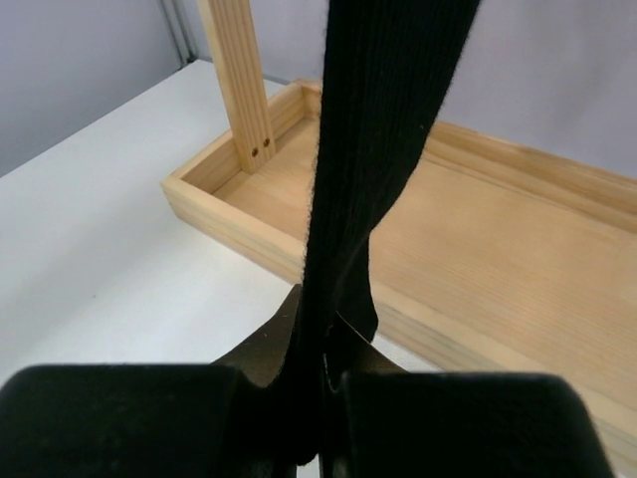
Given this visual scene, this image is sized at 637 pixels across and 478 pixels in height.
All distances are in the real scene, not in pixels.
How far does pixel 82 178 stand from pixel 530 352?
0.527 m

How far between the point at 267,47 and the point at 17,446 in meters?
0.670

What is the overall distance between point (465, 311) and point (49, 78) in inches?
25.37

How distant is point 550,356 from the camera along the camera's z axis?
0.982ft

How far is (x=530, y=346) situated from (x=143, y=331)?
0.324 meters

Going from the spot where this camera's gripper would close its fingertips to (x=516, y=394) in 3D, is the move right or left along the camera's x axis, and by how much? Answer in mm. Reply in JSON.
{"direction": "right", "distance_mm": 21}

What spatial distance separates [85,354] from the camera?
1.088 ft

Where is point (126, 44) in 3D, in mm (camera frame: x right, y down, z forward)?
(-315, -326, 635)

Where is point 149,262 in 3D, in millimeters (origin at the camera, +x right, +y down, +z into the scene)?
(-170, 20, 392)

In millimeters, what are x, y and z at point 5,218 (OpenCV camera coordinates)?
(-365, -28, 449)

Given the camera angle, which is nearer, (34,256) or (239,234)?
(239,234)

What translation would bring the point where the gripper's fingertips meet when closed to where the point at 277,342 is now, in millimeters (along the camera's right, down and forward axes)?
(-6, 3, -57)

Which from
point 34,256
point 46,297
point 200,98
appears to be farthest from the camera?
point 200,98

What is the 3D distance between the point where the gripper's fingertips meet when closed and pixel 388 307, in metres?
0.152

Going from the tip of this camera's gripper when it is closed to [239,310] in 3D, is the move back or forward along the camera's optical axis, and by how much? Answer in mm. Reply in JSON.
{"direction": "forward", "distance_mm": 200}

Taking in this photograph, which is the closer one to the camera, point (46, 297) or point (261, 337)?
point (261, 337)

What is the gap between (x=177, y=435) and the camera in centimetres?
3.1

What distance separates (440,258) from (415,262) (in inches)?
0.94

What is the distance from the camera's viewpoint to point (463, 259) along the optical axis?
36.3 centimetres

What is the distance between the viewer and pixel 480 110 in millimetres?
481

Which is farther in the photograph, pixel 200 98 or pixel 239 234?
pixel 200 98

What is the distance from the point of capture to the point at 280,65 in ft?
2.045

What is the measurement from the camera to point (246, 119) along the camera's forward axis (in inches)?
16.31

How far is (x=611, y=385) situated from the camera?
0.924 feet

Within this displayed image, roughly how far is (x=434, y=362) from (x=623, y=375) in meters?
0.137

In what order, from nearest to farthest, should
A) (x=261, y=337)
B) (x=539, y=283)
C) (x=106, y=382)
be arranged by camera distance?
(x=106, y=382)
(x=261, y=337)
(x=539, y=283)

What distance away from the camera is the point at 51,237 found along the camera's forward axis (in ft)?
1.394
